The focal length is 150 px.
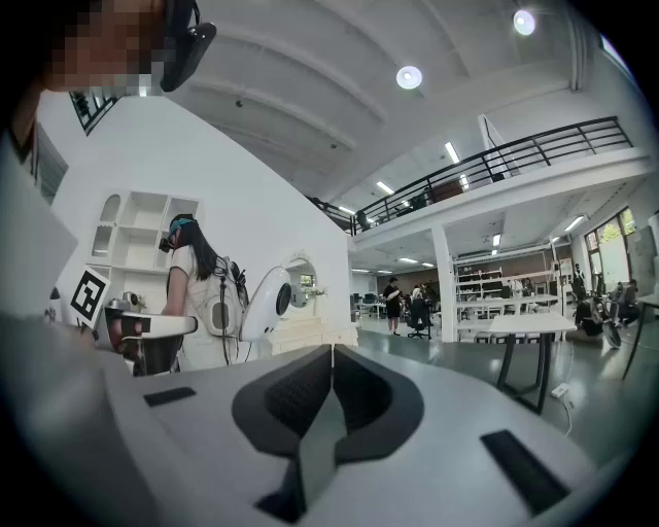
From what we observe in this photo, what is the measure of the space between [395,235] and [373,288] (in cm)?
387.4

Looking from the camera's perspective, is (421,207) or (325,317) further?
(421,207)

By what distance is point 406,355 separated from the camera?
223.5 cm

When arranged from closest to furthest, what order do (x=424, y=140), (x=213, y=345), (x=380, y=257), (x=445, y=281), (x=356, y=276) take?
(x=213, y=345) < (x=445, y=281) < (x=424, y=140) < (x=380, y=257) < (x=356, y=276)

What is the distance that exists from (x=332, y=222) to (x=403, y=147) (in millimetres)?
3498

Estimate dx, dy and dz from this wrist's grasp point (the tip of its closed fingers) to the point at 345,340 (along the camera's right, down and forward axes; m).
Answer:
(0.143, 0.689, 1.421)

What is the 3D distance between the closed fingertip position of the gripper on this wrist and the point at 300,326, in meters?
1.597

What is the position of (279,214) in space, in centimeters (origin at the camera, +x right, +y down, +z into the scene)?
(-62.1, -63.8, 172.2)

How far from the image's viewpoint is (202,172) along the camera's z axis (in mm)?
1215

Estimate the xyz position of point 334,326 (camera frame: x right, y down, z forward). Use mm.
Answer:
(19, 628, 1621)

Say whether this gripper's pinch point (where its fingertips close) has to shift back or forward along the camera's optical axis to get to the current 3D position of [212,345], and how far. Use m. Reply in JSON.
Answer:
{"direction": "forward", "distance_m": 0.663}

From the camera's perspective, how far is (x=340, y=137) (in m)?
3.764

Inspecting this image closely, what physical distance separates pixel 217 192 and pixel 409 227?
137.80 inches

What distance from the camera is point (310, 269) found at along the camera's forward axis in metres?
1.880

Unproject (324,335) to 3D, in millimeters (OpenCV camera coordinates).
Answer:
(-70, 621, 1389)

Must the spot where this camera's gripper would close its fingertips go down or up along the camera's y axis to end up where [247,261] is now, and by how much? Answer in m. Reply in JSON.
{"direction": "up", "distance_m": 0.121}

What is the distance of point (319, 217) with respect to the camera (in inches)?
82.66

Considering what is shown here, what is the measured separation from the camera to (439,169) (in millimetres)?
4006

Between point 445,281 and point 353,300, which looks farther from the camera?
point 353,300

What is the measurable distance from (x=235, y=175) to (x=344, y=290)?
78.67 inches

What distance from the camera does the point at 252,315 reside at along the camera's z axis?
0.667 m

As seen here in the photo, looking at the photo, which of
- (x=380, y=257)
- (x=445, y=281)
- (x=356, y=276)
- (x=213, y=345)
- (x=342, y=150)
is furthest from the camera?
(x=356, y=276)

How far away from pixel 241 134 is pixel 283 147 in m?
1.348

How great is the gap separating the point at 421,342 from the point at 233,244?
3562 millimetres

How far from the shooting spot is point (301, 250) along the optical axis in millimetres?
1811

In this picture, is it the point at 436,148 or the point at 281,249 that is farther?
the point at 436,148

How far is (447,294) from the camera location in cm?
253.4
